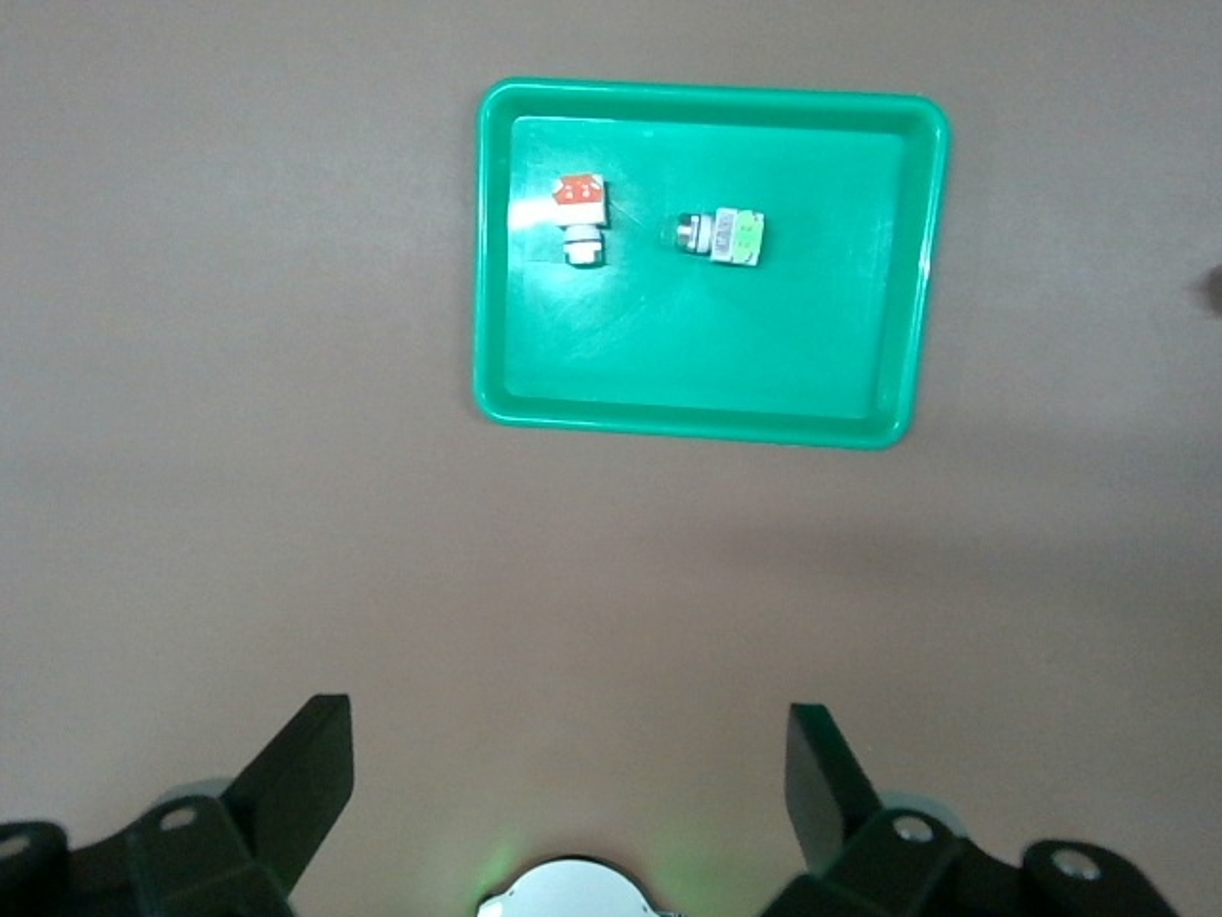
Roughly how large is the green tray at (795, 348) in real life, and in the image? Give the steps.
Real span ≈ 33.6 cm
Edges: (476, 249), (928, 274)
Span in pixels = √((928 − 476)² + (274 − 249)²) = 453 px
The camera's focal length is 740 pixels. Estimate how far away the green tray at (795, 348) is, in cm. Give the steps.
Distance = focal length × real span / span in pixels = 740 × 33.6 / 453 = 54.9 cm
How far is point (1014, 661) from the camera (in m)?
0.627
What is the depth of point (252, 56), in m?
0.554
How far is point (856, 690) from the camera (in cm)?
64.0
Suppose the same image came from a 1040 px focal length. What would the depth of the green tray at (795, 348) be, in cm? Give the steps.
Distance = focal length × real span / span in pixels = 1040 × 33.6 / 453 = 77.1 cm
